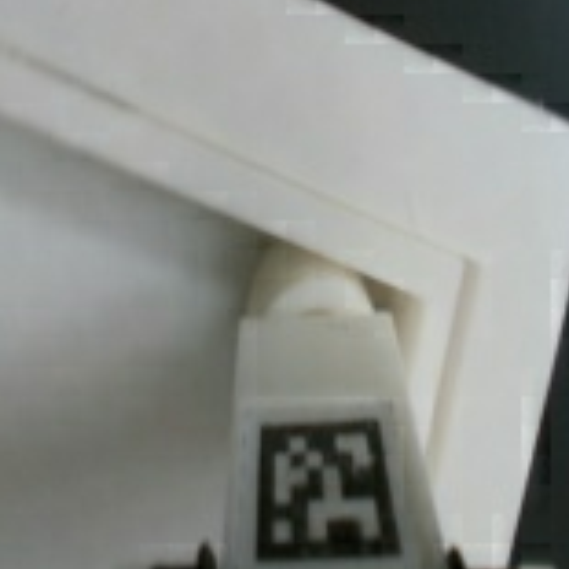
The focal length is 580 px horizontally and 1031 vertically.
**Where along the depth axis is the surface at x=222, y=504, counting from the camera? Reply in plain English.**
156 millimetres, roughly.

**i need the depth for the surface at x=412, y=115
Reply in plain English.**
Close to 115 millimetres.

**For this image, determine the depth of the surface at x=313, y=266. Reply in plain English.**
Looks like 113 millimetres.

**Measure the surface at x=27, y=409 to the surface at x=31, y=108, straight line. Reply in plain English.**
I'd say 56 millimetres.

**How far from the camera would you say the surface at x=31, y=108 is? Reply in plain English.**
The surface at x=31, y=108 sits about 111 millimetres away.

